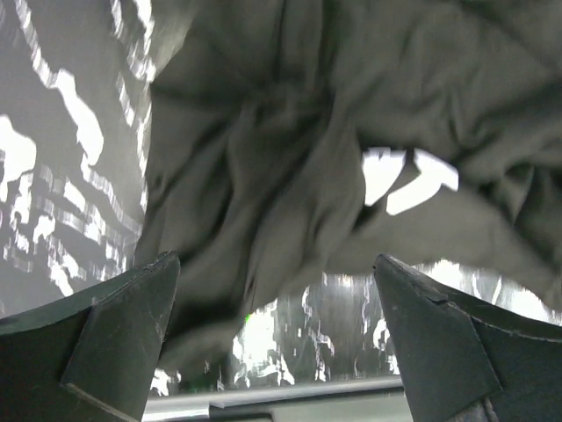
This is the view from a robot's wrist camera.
Is the black cloth at pixel (277,91) within a radius of 5.6 centimetres around the gripper fingertips? Write 1 for yes and 0 for no. Answer: 0
